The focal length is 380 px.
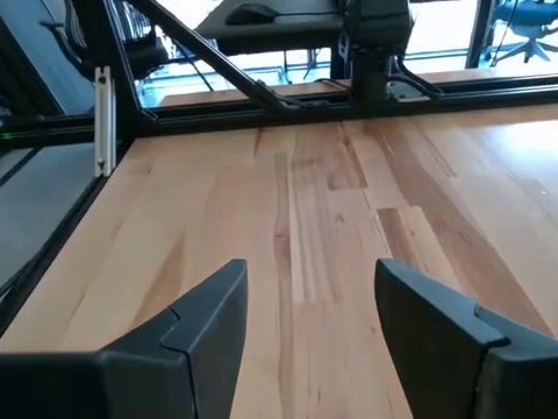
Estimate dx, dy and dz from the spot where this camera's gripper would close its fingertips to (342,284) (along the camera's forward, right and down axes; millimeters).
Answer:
(195, 40, 41)

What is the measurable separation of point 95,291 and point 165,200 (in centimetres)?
13.5

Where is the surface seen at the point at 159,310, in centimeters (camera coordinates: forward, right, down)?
(29.9, -9.4, 8.0)

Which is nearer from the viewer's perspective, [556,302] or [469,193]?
[556,302]

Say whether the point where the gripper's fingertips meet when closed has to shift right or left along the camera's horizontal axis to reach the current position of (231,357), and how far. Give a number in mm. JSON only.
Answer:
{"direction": "left", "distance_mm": 22}

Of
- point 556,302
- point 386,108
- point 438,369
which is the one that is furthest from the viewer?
point 386,108

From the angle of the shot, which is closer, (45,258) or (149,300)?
(149,300)

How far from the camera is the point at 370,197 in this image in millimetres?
398

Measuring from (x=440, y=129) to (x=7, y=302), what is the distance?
0.520 meters

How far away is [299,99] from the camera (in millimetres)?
585

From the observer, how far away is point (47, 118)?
23.87 inches

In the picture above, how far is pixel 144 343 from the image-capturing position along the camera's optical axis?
60 millimetres

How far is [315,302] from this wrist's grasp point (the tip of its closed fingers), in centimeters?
19.1

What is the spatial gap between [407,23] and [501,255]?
317 mm

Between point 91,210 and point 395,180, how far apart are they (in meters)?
0.342

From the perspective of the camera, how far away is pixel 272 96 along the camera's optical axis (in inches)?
21.41

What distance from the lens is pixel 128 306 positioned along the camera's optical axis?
0.996 ft

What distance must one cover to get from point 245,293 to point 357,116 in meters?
0.502

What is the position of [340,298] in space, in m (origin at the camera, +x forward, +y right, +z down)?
(0.292, 0.047, 0.069)

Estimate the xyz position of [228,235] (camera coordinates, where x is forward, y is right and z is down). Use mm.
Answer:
(366, -49, 25)

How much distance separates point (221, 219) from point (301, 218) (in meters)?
0.082

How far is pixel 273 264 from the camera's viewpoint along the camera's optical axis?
0.329m

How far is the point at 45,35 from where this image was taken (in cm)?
262.6

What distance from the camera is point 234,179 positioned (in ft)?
1.479

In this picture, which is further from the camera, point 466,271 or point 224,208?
point 224,208

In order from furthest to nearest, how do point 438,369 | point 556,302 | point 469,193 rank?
1. point 469,193
2. point 556,302
3. point 438,369

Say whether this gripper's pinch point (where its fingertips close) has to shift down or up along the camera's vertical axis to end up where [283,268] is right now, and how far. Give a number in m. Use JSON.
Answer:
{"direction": "down", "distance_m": 0.031}
